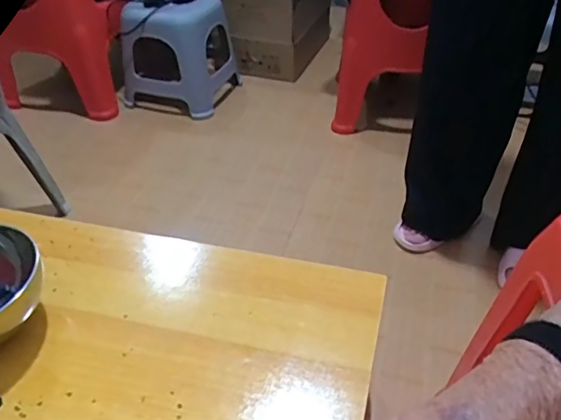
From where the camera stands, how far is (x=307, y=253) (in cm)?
120.6

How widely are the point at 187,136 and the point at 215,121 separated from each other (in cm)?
10.9

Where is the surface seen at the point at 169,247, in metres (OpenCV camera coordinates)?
(-0.098, 0.033, 0.462)

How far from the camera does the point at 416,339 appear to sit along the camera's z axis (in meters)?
0.991

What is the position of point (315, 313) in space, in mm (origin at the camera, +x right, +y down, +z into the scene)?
(28, 81, 400)

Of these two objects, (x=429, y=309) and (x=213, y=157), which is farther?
(x=213, y=157)

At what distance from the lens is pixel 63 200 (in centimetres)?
128.0

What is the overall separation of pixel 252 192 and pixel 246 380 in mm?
1060

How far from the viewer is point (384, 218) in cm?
129.9

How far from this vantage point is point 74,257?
1.485 ft

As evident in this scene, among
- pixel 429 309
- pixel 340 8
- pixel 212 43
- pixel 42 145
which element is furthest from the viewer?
pixel 340 8

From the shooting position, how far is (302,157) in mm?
1503

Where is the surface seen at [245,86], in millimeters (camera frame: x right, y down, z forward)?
(-113, -408, 1742)

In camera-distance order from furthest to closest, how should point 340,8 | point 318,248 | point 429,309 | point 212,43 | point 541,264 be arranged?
point 340,8 → point 212,43 → point 318,248 → point 429,309 → point 541,264

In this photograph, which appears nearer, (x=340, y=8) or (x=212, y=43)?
(x=212, y=43)

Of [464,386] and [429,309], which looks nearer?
[464,386]

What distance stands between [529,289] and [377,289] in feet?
0.844

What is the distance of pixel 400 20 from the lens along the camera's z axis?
133.0 centimetres

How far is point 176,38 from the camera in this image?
148.9cm

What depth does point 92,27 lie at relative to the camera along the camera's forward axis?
4.834 feet

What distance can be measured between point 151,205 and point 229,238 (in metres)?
0.219

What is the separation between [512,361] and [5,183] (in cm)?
140.3

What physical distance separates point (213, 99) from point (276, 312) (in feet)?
4.381
